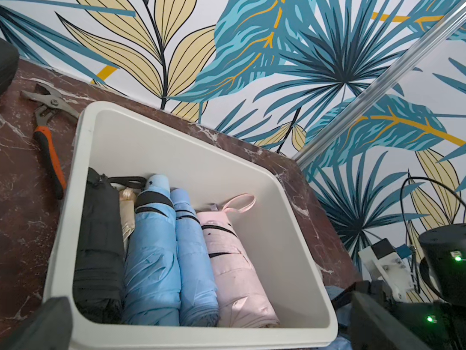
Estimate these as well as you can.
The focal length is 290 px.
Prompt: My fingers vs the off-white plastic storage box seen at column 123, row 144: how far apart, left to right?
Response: 9.7 centimetres to the left

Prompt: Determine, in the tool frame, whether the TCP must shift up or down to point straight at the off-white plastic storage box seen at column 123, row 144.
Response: down

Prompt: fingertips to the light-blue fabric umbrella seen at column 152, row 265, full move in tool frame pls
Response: 5.4 centimetres to the left, then 13.9 centimetres down, then 13.9 centimetres forward

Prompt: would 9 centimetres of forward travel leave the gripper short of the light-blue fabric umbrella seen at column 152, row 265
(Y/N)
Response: Y

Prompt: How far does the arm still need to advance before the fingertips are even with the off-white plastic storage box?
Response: 23.8 centimetres

